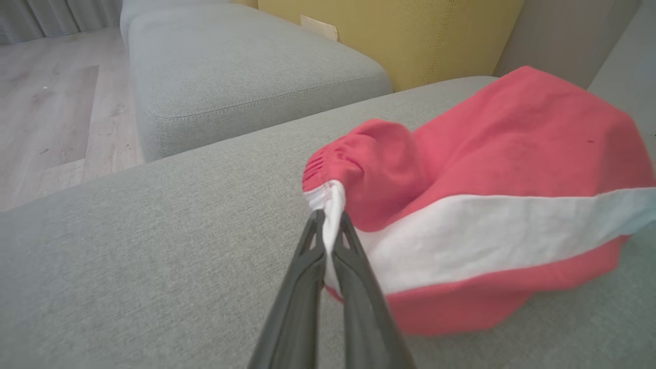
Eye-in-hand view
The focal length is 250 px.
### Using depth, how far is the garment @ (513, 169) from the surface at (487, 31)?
About 647 millimetres.

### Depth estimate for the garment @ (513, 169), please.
About 131 millimetres.

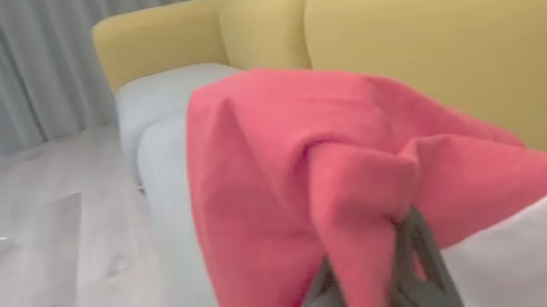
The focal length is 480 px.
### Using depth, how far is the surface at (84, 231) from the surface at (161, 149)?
About 736 millimetres.

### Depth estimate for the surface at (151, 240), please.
About 1632 millimetres.

